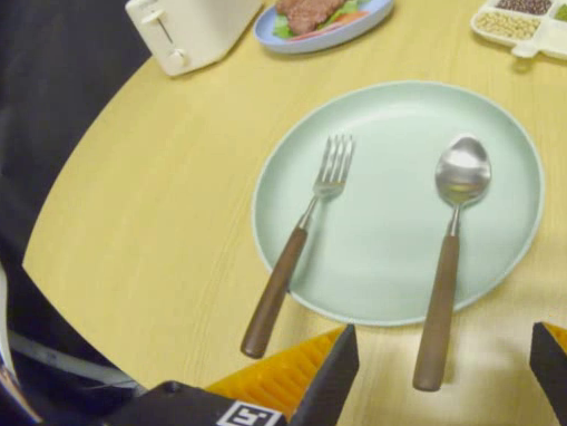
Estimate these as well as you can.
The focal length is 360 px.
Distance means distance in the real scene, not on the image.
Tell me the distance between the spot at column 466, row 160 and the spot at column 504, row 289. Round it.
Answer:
About 4 inches
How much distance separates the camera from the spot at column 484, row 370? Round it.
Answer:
About 7 inches
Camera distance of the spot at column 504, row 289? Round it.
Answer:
About 7 inches
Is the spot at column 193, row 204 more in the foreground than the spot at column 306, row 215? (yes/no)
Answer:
No
